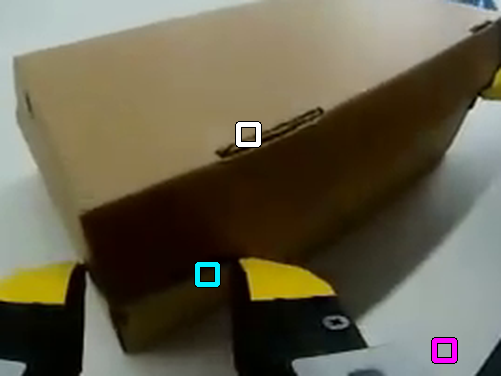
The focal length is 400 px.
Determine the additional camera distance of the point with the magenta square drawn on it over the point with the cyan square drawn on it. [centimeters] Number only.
7.3
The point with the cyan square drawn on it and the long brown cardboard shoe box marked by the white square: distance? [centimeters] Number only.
5.1
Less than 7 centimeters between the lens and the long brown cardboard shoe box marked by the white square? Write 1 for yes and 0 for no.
0
